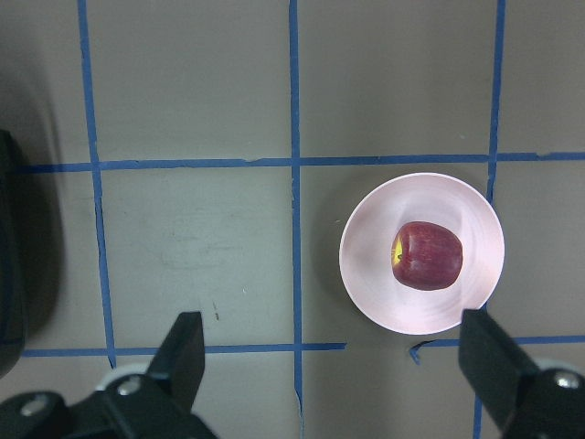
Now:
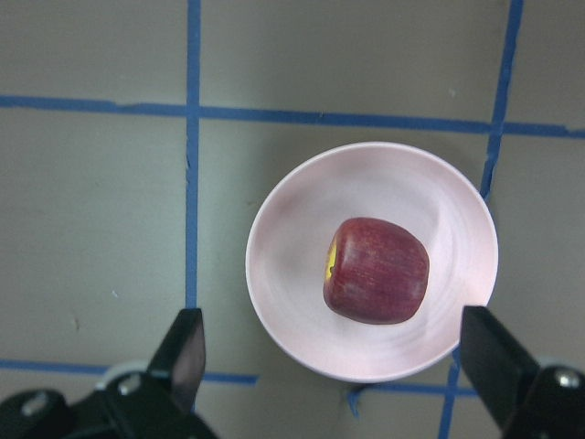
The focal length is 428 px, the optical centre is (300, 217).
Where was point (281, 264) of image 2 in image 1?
[359, 260]
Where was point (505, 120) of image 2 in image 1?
[497, 152]
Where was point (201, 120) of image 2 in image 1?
[301, 167]
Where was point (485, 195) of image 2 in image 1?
[490, 202]
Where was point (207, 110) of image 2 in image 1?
[304, 160]
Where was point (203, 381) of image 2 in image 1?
[306, 351]
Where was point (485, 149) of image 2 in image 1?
[487, 172]
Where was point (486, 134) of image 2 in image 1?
[486, 162]
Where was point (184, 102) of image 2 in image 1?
[290, 156]
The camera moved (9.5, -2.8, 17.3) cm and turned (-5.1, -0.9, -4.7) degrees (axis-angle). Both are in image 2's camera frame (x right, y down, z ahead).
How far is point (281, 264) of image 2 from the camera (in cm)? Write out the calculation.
Match in image 1: (359, 260)
Lens distortion: small
Without the rotation = (359, 260) rotated by (5.1, 0.9, 4.7) degrees = (363, 227)
Disparity in x = 363 - 281 = 82 px
Pixels from centre = 363 - 300 = 63 px
Depth = (focal length * move right - pixels from centre * move ahead) / disparity = (428 * 9.5 - 63 * 17.3) / 82 = (4066 - 1089.9) / 82 = 2976.1 / 82 = 36.3 cm
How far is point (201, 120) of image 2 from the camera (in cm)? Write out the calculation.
Match in image 1: (301, 167)
Lens distortion: small
Without the rotation = (301, 167) rotated by (5.1, 0.9, 4.7) degrees = (314, 128)
Disparity in x = 314 - 201 = 113 px
Pixels from centre = 314 - 300 = 14 px
Depth = (focal length * move right - pixels from centre * move ahead) / disparity = (428 * 9.5 - 14 * 17.3) / 113 = (4066 - 242.2) / 113 = 3823.8 / 113 = 33.8 cm
